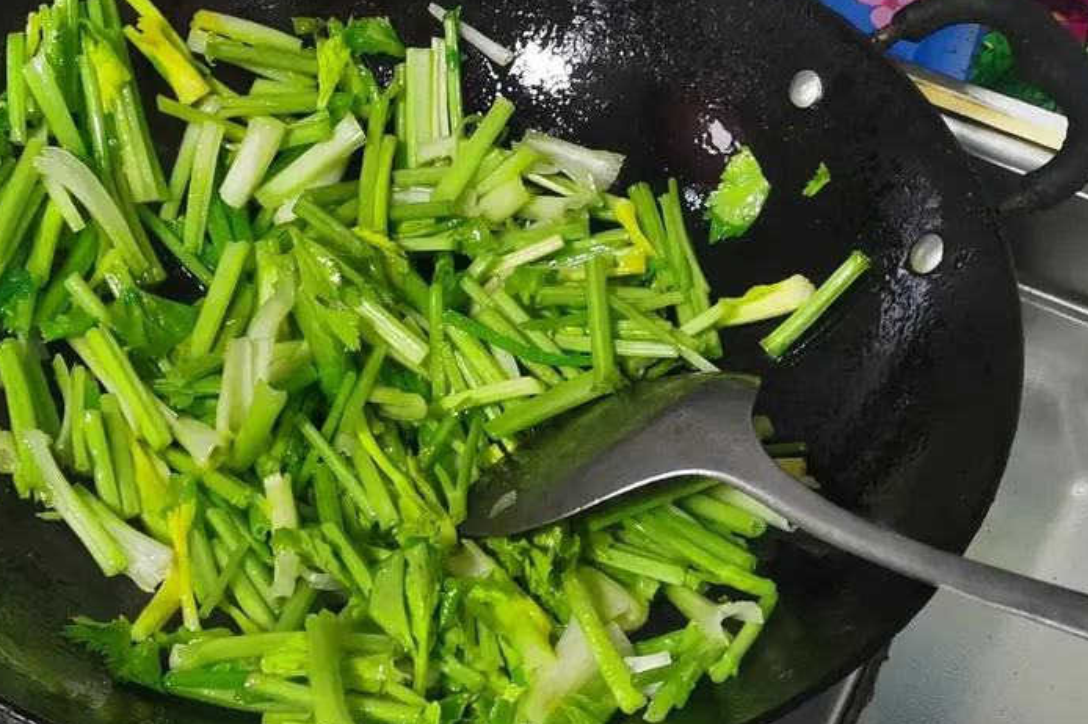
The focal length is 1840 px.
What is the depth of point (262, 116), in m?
0.639
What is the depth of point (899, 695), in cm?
58.8
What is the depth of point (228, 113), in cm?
63.7
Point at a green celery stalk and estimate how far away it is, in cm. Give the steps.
Position in the image: (602, 644)
Edges: (566, 572), (635, 710)
Apparent span = √((635 - 566)² + (710 - 572)²) = 154 px
Real span ≈ 4.4 cm
Distance = focal length × real span / apparent span = 1840 × 4.4 / 154 = 52.6 cm
